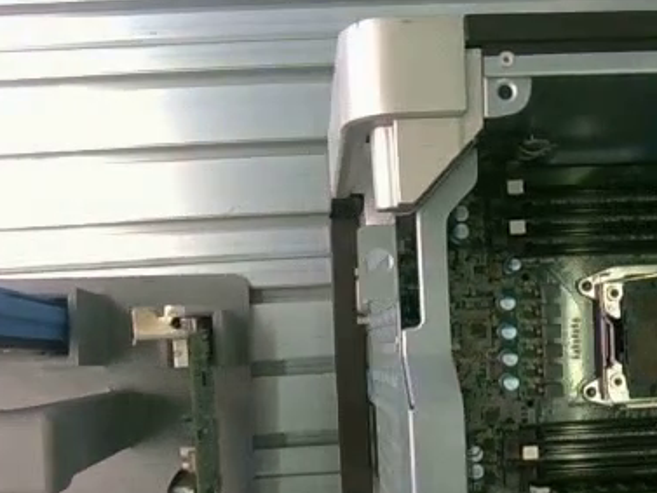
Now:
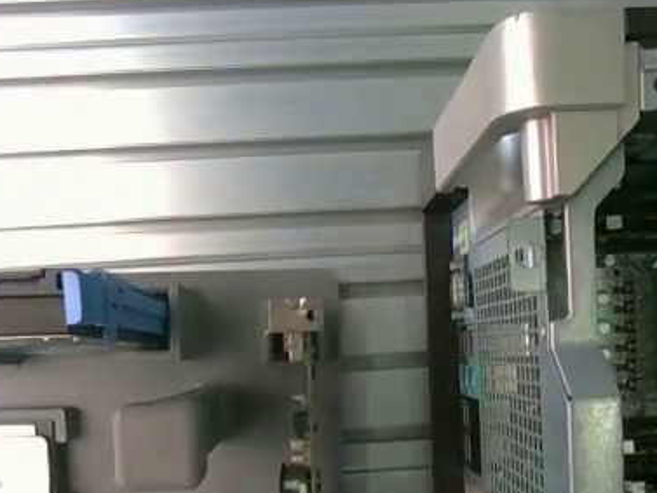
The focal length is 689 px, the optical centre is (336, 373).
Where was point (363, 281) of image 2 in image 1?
[277, 285]
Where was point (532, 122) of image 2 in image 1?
[379, 130]
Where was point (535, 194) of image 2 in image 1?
[384, 201]
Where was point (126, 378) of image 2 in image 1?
[35, 384]
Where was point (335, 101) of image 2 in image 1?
[245, 106]
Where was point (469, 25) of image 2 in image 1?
hidden
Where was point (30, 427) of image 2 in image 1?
out of view
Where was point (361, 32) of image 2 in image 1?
[271, 37]
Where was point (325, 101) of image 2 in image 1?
[235, 106]
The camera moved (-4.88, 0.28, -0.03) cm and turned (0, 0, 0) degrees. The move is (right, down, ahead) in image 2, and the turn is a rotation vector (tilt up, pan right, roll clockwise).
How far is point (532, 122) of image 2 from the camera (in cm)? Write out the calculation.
Same point in image 1: (379, 130)
Lens distortion: small
Without the rotation = (379, 130) rotated by (0, 0, 0) degrees = (379, 130)
Disparity in x = 379 - 532 = -153 px
Pixels from centre = 379 - 336 = 43 px
Depth = (focal length * move right - pixels from centre * move ahead) / disparity = (689 * (-4.88) - 43 * (-0.03)) / (-153) = (-3362.32 - (-1.29)) / (-153) = -3361.03 / (-153) = 22.0 cm
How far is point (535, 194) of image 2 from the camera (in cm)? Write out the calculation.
Same point in image 1: (384, 201)
Lens distortion: small
Without the rotation = (384, 201) rotated by (0, 0, 0) degrees = (384, 201)
Disparity in x = 384 - 535 = -151 px
Pixels from centre = 384 - 336 = 48 px
Depth = (focal length * move right - pixels from centre * move ahead) / disparity = (689 * (-4.88) - 48 * (-0.03)) / (-151) = (-3362.32 - (-1.44)) / (-151) = -3360.88 / (-151) = 22.3 cm
